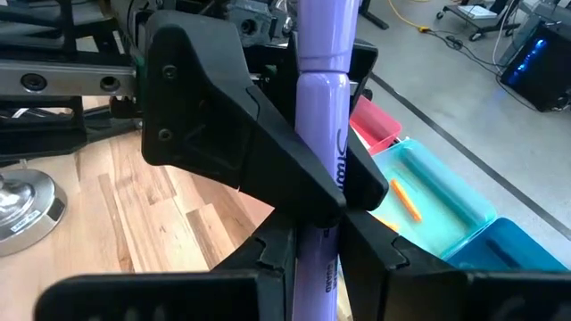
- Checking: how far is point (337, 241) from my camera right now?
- I'd estimate 9.3 cm.
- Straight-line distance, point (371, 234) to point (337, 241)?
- Estimated: 2.0 cm.
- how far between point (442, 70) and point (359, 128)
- 243.0 cm or so.
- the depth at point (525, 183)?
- It's about 175.9 cm away.
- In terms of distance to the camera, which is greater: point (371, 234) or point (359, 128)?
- Point (359, 128) is farther.
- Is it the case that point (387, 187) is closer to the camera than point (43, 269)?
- Yes
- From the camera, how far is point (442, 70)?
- That's 258.3 cm.
